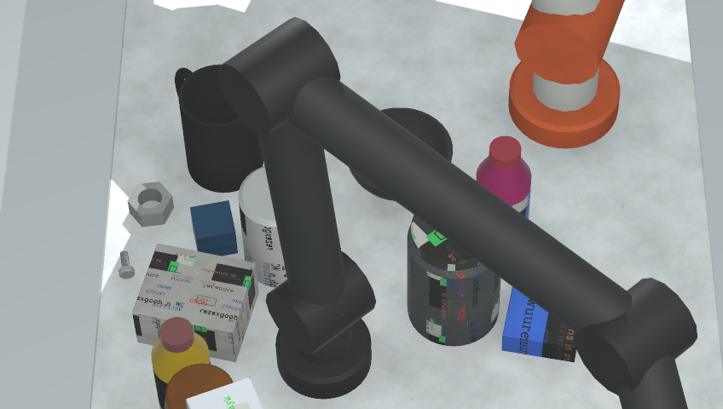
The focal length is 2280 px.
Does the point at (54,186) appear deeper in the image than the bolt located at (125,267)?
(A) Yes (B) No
A
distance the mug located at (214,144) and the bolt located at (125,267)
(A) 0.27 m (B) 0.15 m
B
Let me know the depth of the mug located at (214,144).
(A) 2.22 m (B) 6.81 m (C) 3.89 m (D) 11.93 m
A
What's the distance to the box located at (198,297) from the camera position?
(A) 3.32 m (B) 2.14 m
B
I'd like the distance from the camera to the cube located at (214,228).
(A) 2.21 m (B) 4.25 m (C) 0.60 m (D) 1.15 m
A
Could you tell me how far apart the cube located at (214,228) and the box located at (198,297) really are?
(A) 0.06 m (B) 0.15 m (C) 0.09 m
C
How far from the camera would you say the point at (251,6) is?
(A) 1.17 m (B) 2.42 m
B
